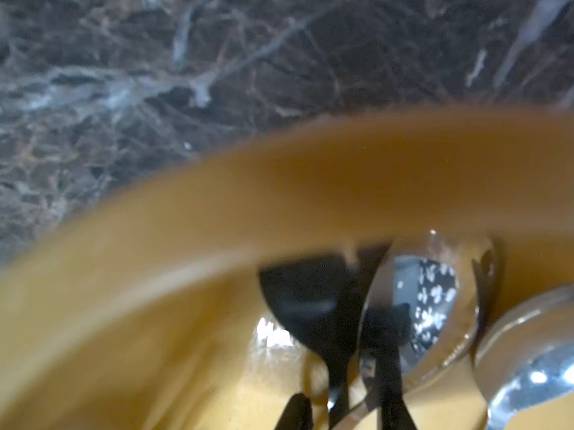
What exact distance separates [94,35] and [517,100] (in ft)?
0.322

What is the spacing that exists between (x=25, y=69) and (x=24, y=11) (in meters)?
0.012

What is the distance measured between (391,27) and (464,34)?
0.016 m

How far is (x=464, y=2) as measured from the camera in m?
0.066

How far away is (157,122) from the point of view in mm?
87

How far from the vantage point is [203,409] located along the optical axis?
10.7 centimetres

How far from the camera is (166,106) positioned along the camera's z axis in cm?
8.5

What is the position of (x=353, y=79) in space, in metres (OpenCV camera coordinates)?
(0.016, -0.029, 0.075)

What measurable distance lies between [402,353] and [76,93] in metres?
0.102

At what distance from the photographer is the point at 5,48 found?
8.8 centimetres

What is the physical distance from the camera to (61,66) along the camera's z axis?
3.41 inches

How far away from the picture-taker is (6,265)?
10.7cm

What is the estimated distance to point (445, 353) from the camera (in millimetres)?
84

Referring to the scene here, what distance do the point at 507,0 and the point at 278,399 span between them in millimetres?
114

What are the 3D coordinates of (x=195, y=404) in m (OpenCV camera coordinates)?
(-0.027, 0.054, 0.106)

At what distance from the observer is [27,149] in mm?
95

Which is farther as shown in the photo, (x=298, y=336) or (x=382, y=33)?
(x=298, y=336)

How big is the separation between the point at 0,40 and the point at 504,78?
116 millimetres

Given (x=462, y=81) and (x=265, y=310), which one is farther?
(x=265, y=310)

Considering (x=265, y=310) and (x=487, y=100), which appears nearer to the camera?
(x=487, y=100)

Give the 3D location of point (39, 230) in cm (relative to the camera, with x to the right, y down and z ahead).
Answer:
(-6.5, 0.4, 10.1)
